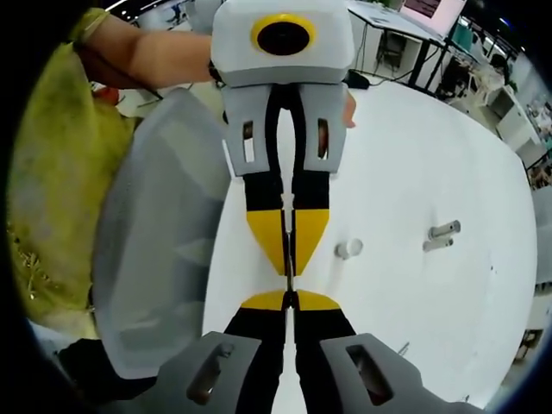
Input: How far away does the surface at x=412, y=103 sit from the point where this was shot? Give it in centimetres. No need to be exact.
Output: 32 cm.
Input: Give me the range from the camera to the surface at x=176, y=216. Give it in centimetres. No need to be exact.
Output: I'd estimate 24 cm.
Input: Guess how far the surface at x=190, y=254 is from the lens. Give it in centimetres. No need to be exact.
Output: The surface at x=190, y=254 sits about 26 cm away.
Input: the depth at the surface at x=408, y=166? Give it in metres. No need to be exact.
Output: It's roughly 0.27 m from the lens.
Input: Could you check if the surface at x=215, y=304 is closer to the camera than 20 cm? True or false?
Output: False
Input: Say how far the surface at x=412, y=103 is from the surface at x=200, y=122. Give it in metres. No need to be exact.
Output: Best guess: 0.49 m.
